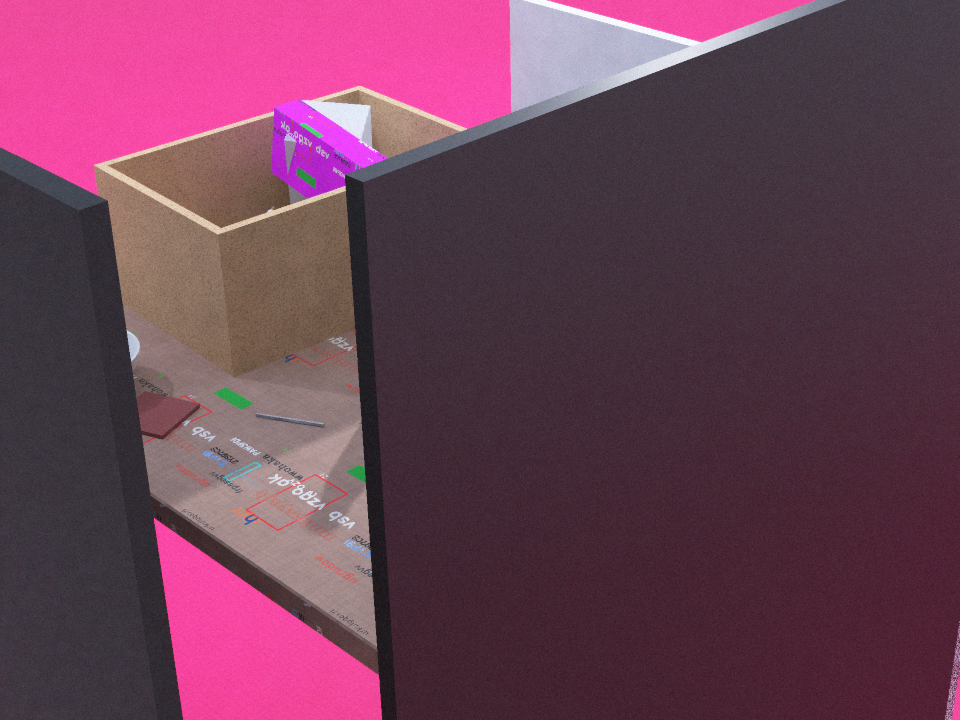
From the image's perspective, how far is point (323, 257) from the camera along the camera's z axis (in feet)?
5.892

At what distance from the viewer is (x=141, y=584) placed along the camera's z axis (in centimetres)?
111.0

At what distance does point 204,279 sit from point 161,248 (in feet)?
0.285

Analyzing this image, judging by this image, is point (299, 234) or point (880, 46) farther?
point (299, 234)

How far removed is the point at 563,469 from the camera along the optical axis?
1408 mm

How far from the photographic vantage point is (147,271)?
1.850 m

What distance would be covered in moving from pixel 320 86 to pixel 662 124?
3777 mm

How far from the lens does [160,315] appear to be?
6.111 feet

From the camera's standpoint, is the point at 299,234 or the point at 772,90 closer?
the point at 772,90

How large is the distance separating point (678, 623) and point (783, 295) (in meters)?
0.345

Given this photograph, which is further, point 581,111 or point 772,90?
point 772,90

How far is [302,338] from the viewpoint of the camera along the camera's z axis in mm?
1818

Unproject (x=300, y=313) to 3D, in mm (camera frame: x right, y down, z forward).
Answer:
(-198, -51, 1803)

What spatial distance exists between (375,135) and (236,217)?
8.18 inches

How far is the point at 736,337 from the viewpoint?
1.530m

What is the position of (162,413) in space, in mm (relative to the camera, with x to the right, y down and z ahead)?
(-330, 56, 1700)

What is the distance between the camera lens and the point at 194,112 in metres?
4.835
